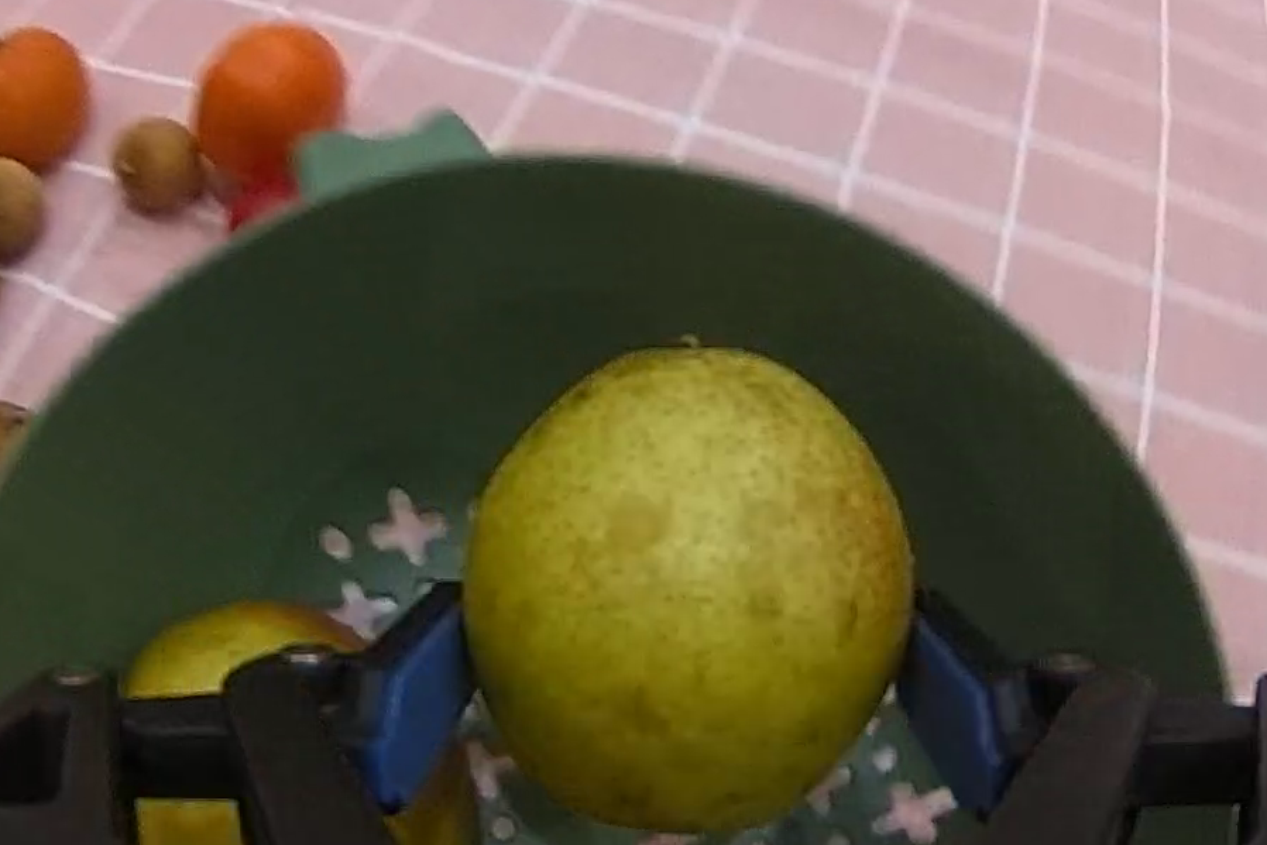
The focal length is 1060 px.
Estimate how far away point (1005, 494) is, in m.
0.18
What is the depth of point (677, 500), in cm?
11.0
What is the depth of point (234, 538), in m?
0.19
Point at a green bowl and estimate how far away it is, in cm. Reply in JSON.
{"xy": [563, 257], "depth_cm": 18.4}
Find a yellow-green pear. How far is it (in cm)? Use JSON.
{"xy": [690, 581], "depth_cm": 10.6}
